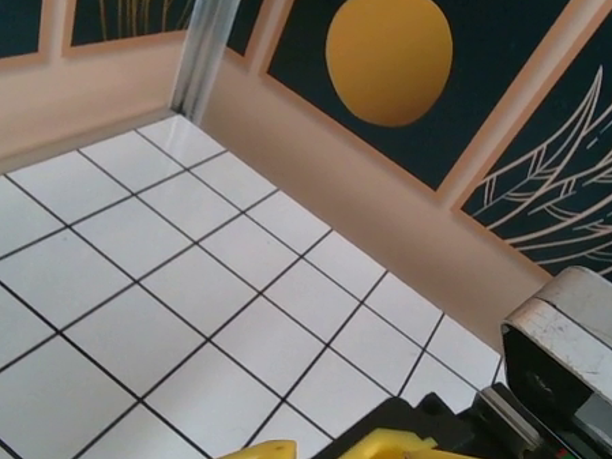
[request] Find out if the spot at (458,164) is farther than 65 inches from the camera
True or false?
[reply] False
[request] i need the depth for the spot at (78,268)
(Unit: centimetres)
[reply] 56.1 centimetres
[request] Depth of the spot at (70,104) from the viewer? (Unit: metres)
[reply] 0.701 metres
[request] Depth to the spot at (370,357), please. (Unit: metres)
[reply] 0.631 metres
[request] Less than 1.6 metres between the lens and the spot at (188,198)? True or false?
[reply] True
